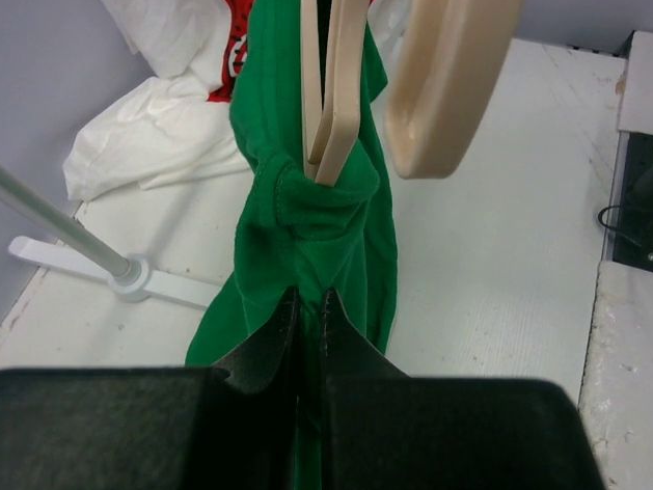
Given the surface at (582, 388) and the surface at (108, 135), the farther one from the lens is the surface at (108, 135).
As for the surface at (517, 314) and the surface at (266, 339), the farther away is the surface at (517, 314).
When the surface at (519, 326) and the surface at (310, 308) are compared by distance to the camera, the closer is the surface at (310, 308).
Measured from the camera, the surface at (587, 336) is 45.5 cm away.
